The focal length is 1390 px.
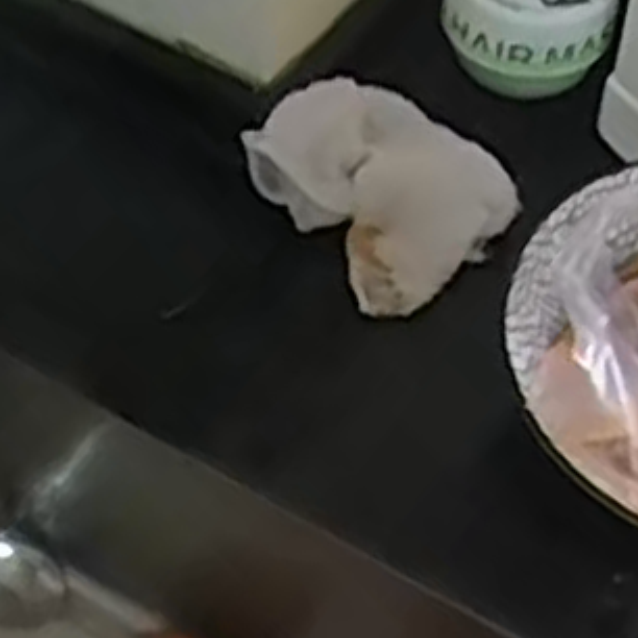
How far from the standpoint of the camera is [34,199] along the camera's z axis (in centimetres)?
68.8

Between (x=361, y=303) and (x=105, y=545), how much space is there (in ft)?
0.65

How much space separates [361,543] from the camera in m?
0.57

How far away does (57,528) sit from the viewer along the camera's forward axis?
0.75m

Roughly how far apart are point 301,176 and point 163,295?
8.5cm

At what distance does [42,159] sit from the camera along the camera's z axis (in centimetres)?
69.7

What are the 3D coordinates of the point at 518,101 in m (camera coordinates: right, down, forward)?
(0.103, -0.113, 0.712)

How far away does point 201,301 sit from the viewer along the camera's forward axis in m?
0.66

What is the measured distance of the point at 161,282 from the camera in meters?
0.66

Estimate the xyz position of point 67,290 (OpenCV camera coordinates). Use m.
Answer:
(-0.116, -0.013, 0.662)

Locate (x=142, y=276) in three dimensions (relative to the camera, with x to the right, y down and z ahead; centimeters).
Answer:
(-8.2, -2.0, 66.4)

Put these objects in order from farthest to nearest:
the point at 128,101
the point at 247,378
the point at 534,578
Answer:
the point at 128,101, the point at 247,378, the point at 534,578

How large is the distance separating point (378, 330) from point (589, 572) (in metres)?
0.15

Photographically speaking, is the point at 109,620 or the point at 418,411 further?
the point at 109,620

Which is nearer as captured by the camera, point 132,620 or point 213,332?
point 213,332

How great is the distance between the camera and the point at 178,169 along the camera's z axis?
69.3 centimetres

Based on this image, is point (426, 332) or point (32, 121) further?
point (32, 121)

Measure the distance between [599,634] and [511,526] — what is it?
0.06m

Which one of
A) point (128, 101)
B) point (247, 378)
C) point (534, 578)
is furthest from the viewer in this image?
point (128, 101)

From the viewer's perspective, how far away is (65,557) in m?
0.75

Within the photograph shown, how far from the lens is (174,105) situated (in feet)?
2.29

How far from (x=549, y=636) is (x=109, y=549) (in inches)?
10.62

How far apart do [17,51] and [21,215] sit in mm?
89
